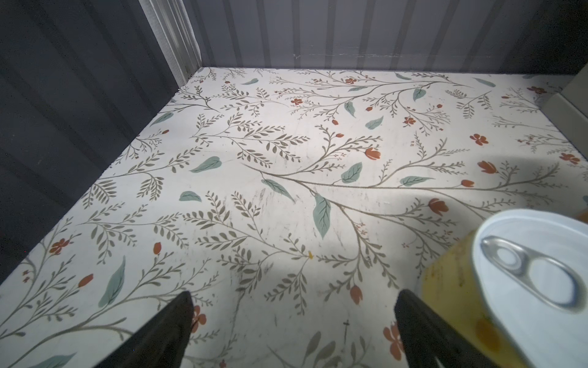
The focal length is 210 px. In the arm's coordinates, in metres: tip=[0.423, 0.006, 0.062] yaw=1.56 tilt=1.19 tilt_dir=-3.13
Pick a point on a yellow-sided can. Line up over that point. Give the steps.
Yellow-sided can: at (515, 287)
Spot straight below the gripper: (297, 324)
Error right in the picture ≈ 0.091 m
Error up in the picture ≈ 0.000 m
Picture right, in the arm's axes = (cos(yaw), sin(yaw)) = (cos(1.56), sin(1.56)) = (0.011, 1.000)
Picture up, in the arm's axes = (-sin(yaw), cos(yaw)) = (-1.000, 0.011)
Move = error right × picture right + error up × picture up = 0.091 × (0.011, 1.000) + 0.000 × (-1.000, 0.011) = (0.001, 0.091) m
Goal = tip + move = (0.423, 0.006) + (0.001, 0.091) = (0.424, 0.097) m
Length of the move = √(0.001² + 0.091²) = 0.091 m
Lined up already (within 0.02 m)? 0.091 ≥ 0.02, so no
